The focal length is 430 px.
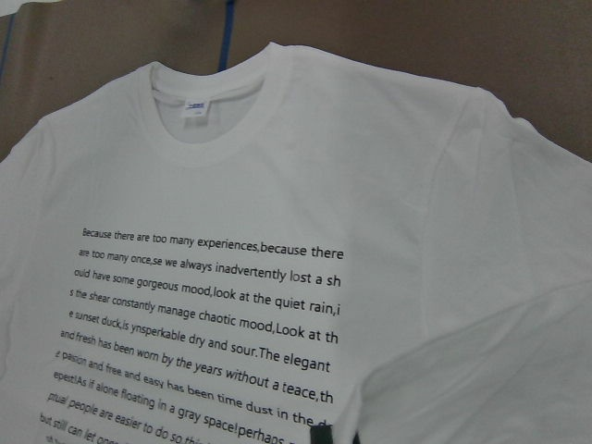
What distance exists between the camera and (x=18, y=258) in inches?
20.49

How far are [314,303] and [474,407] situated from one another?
5.43 inches

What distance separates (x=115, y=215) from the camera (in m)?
0.468

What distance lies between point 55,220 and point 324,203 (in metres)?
0.339

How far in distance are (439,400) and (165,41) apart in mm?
457

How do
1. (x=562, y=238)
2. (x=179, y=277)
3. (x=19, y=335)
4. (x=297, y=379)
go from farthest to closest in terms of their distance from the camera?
(x=19, y=335) > (x=179, y=277) > (x=297, y=379) > (x=562, y=238)

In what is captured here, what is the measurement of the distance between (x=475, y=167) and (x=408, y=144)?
2.19 inches

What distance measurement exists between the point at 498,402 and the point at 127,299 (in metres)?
0.346

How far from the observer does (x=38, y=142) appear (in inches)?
21.52

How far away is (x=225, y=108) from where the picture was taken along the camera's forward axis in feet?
1.424

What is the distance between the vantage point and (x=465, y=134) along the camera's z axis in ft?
1.087

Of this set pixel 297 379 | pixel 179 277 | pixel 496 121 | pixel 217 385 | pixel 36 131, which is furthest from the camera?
pixel 36 131

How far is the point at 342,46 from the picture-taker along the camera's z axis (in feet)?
1.293

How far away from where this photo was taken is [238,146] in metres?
0.419

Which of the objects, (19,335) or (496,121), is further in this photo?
(19,335)

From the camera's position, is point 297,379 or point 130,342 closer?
point 297,379

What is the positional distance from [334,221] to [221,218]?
114mm

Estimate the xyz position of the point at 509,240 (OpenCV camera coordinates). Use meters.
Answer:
(0.153, 0.014, 0.308)

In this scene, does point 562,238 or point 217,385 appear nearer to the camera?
point 562,238

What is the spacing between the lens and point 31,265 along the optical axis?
0.507 m

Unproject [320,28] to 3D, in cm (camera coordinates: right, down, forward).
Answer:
(2.2, -18.4, 40.8)

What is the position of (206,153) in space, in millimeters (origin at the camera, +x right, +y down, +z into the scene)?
(-92, -68, 433)

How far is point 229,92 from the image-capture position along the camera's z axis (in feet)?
1.424
